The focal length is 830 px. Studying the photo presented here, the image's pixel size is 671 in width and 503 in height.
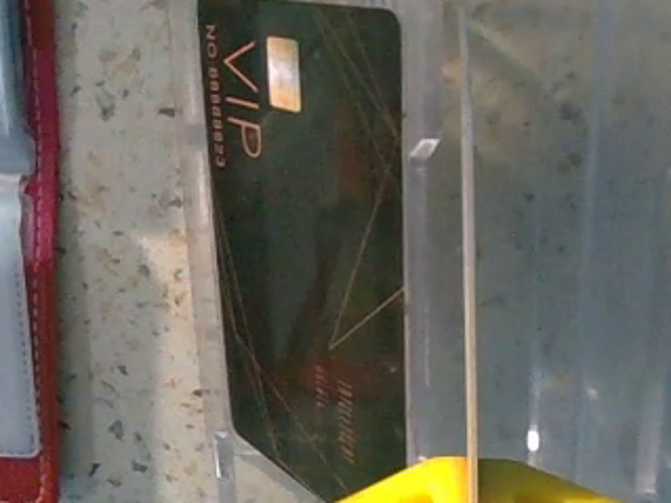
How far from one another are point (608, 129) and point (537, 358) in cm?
4.9

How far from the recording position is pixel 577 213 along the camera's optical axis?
0.501 feet

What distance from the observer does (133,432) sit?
188 millimetres

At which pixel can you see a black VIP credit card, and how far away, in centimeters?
(303,253), 13.0 centimeters

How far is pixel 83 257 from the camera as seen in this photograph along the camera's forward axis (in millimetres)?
175

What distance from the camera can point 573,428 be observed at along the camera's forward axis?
16.9 centimetres

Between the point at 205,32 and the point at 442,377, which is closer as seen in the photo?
the point at 205,32

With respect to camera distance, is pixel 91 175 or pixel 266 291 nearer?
pixel 266 291

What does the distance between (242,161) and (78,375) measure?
0.247 ft

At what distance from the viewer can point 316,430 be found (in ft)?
0.47

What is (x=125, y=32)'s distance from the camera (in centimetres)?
15.7

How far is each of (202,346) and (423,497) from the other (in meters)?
0.10

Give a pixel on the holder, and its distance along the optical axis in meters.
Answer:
(26, 104), 0.160 meters

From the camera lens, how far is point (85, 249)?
0.572ft

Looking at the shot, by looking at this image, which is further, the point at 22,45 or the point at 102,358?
the point at 102,358

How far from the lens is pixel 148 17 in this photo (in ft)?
0.51

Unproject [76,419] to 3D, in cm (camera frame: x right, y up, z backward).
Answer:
(-5.4, -3.6, -18.9)

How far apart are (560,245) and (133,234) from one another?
0.276 ft

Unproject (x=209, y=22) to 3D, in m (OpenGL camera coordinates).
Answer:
(-0.020, 0.037, -0.134)
